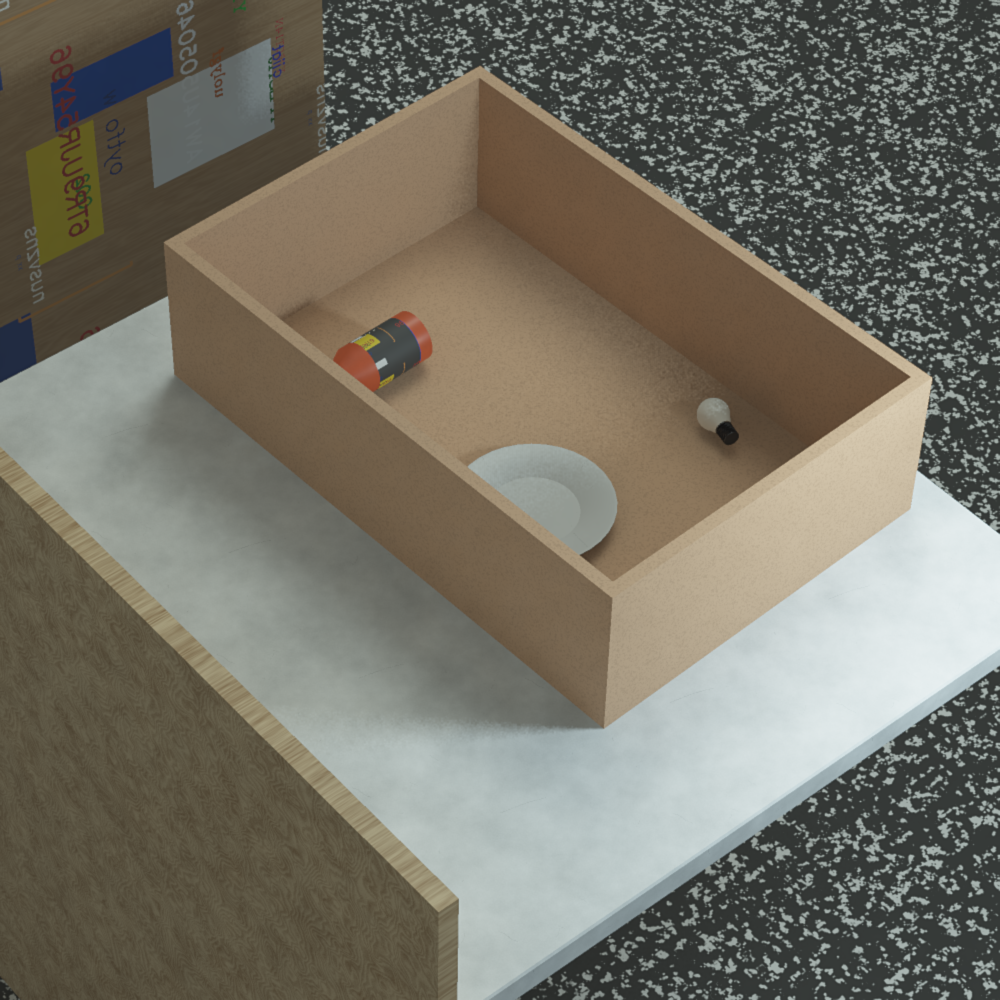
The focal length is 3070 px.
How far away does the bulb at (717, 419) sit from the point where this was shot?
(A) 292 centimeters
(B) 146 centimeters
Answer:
(A)
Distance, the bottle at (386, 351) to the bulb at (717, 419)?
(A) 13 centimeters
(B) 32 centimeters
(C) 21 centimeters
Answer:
(B)
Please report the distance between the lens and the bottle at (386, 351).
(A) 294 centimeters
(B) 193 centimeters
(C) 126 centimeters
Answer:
(A)
